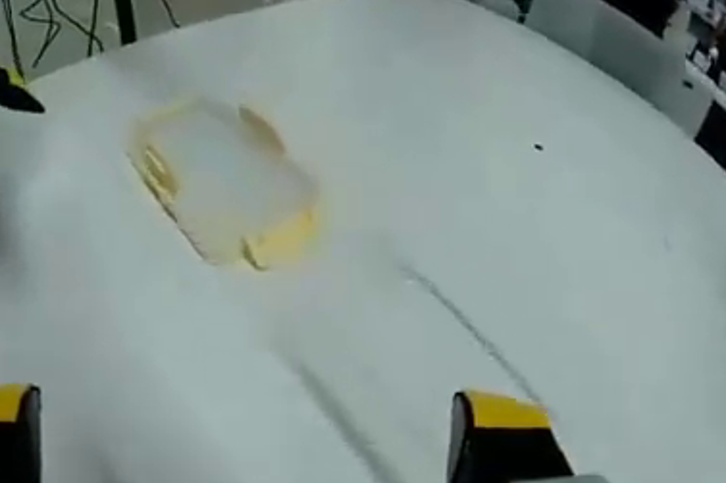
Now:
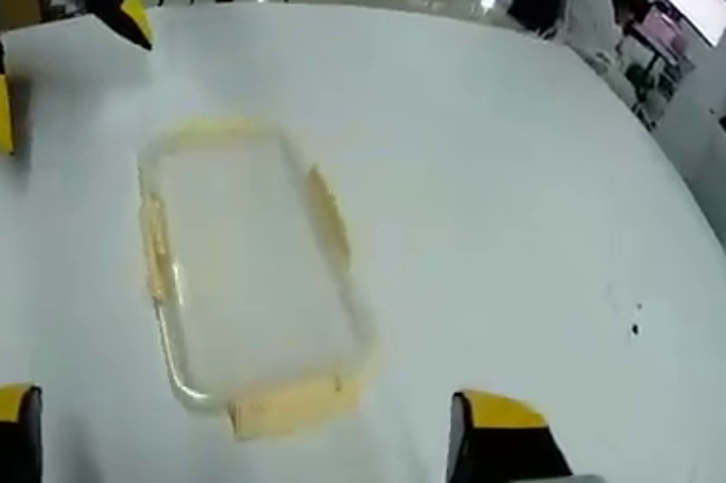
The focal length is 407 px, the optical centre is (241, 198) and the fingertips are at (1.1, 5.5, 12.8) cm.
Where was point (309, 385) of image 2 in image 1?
[288, 219]
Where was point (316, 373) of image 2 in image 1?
[289, 215]
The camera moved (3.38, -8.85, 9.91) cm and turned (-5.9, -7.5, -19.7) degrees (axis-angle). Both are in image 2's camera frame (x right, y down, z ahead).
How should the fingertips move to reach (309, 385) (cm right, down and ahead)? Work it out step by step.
In image 1: (288, 219)
Lens distortion: too large to triangulate
Depth by eye ≈ 18.7 cm
Right of the camera ≈ 3.4 cm
Down from the camera ≈ 9.4 cm
From the fingertips = (right, down, depth) − fingertips = (3.4, 9.4, 18.7) − (1.1, 5.5, 12.8) = (2.3, 3.9, 5.9) cm
Is that point where the fingertips would close? no
